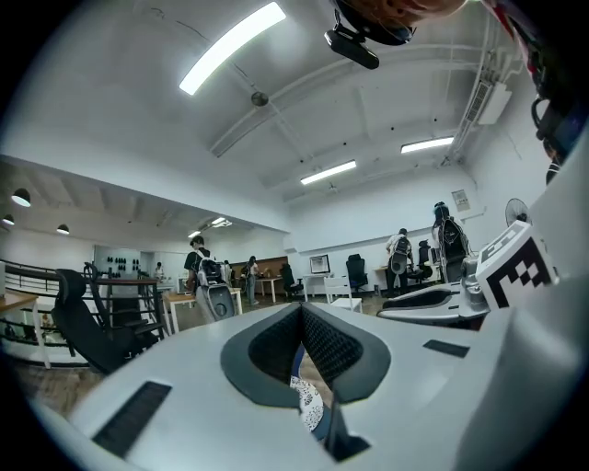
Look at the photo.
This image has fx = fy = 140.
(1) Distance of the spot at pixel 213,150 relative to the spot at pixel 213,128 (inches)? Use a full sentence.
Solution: Going straight from the spot at pixel 213,128 to the spot at pixel 213,150 covers 17.0 in.
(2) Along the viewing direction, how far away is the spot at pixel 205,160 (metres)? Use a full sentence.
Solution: The camera sees the spot at pixel 205,160 at a depth of 2.033 m.
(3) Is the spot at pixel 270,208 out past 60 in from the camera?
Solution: yes
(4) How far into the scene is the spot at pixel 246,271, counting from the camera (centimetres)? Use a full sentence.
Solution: The estimated depth of the spot at pixel 246,271 from the camera is 385.3 cm.
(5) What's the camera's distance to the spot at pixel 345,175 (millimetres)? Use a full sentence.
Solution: The spot at pixel 345,175 has a depth from the camera of 3330 mm.
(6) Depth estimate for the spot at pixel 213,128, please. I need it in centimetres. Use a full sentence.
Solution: The distance between the lens and the spot at pixel 213,128 is 179.8 cm.
